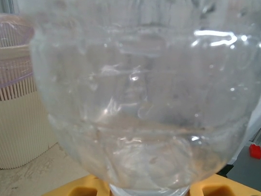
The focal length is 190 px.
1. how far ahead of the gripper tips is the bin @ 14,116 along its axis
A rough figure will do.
around 26 centimetres
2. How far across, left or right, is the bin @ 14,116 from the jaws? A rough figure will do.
27 centimetres to the left
